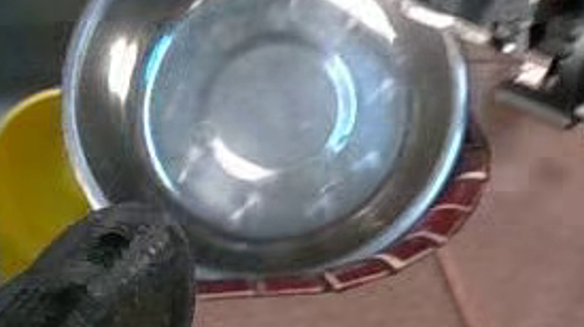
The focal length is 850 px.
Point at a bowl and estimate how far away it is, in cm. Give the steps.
Position in the image: (253, 94)
Edge pixels: (64, 89), (466, 89)
Size in the image = 466 - 64 = 402 px
Actual size ≈ 14.4 cm
Distance from the camera = focal length * actual size / size in the image = 850 * 14.4 / 402 = 30.4 cm
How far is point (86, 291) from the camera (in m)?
0.076
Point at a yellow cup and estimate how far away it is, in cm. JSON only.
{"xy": [26, 181], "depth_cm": 41.6}
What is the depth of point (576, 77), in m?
0.276
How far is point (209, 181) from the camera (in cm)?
32.0
